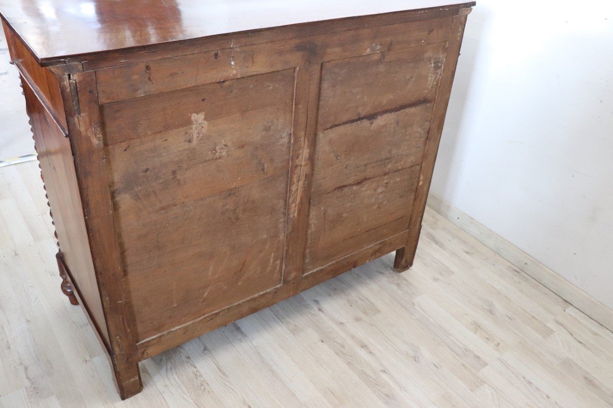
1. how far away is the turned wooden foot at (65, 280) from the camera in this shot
approx. 8.4 ft
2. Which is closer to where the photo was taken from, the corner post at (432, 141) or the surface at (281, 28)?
the surface at (281, 28)
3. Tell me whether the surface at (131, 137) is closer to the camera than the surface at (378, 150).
yes
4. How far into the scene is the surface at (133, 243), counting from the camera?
approx. 6.9 ft
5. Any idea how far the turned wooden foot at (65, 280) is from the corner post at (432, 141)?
approx. 4.0 ft
